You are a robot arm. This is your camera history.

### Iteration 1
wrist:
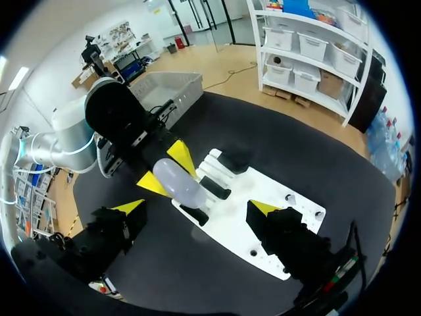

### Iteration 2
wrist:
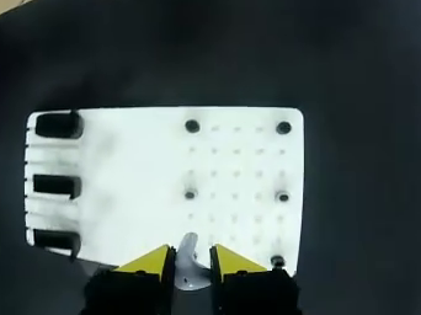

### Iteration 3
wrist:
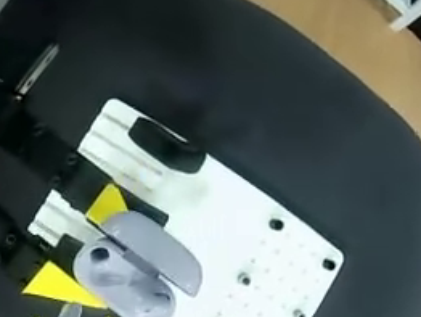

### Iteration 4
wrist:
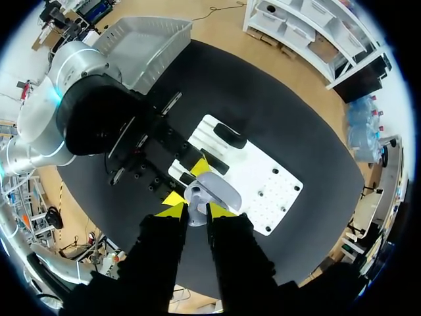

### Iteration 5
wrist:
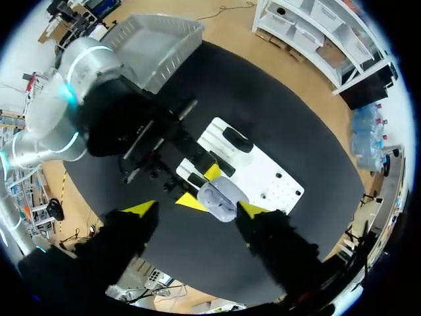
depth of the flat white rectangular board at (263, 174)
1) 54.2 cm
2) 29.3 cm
2)
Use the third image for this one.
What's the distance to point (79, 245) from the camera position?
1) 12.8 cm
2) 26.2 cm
2)
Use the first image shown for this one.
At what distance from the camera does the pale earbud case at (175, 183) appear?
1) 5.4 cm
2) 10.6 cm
2)
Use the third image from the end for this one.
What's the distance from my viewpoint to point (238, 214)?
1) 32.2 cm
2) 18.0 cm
1)
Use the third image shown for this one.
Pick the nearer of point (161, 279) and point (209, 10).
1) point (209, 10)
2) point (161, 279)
2)
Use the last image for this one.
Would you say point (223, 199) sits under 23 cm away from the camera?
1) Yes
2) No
1)
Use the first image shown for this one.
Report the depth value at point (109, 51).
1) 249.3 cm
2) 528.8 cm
1)
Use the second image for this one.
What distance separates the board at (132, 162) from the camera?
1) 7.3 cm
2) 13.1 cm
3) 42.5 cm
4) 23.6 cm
4)
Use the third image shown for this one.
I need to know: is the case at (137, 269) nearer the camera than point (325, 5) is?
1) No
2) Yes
2)
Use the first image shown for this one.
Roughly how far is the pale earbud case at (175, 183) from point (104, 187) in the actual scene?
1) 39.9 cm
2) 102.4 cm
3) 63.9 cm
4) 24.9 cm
1)
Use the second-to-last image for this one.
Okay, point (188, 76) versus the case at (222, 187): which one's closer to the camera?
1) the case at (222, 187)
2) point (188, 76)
1)
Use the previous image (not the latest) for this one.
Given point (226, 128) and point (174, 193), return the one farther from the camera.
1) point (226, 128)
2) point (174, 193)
1)
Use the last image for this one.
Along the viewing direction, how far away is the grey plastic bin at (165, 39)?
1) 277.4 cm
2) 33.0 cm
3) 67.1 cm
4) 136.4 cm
2)
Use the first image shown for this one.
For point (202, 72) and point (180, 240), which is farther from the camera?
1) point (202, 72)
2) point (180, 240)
1)
